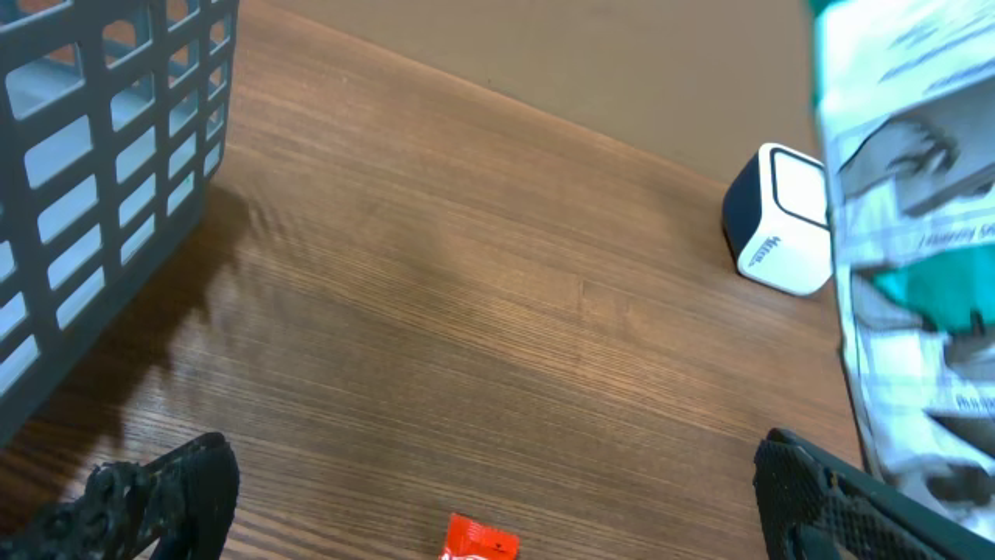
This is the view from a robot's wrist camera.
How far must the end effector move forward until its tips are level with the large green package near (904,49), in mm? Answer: Something like 106 millimetres.
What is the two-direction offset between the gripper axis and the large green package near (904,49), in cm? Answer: Aligning the claw with the large green package near (904,49) in gripper coordinates takes 13.0 centimetres right and 6.9 centimetres up.
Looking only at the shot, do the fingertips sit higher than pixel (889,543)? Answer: Yes.
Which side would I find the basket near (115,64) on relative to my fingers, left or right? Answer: Should be left.
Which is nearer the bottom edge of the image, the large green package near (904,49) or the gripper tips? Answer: The gripper tips are closer to the bottom edge than the large green package near (904,49).
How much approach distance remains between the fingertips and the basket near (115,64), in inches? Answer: Approximately 4.0 inches.
